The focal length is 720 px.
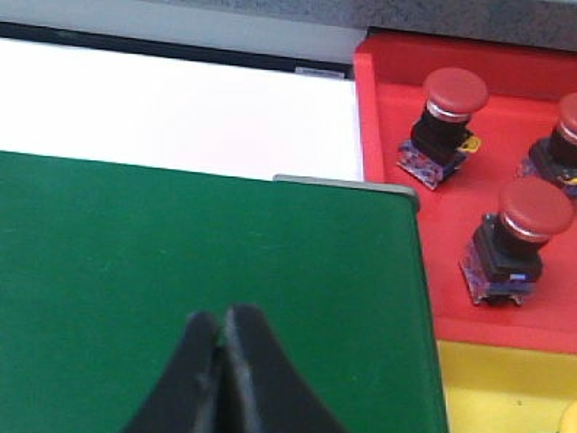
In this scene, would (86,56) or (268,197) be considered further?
(86,56)

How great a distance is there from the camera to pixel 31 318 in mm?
310

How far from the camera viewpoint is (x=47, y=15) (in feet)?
1.696

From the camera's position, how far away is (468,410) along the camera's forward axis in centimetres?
39.5

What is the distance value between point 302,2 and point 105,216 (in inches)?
8.89

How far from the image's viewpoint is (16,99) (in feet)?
1.587

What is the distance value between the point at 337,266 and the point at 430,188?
15.6cm

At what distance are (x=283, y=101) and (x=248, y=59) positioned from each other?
0.051 m

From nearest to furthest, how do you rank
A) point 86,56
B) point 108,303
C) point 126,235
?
point 108,303 → point 126,235 → point 86,56

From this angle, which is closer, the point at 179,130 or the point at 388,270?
the point at 388,270

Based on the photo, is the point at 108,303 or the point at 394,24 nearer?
the point at 108,303

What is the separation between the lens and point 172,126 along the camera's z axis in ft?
1.618

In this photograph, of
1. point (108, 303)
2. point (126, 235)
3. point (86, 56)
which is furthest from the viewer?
point (86, 56)

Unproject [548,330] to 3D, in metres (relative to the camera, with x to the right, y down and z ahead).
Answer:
(0.134, 0.058, 0.397)

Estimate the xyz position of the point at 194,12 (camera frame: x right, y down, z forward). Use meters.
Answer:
(-0.068, -0.149, 0.511)

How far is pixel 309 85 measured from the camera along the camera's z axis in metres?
0.542

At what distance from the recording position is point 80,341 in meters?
0.307

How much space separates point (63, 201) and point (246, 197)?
0.093 meters

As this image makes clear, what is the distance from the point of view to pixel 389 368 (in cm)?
32.7

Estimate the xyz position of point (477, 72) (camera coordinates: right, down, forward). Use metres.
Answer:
(0.138, -0.107, 0.542)

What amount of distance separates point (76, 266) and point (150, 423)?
263 millimetres

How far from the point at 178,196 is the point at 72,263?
0.214ft

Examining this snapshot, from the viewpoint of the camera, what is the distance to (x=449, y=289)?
1.442 feet
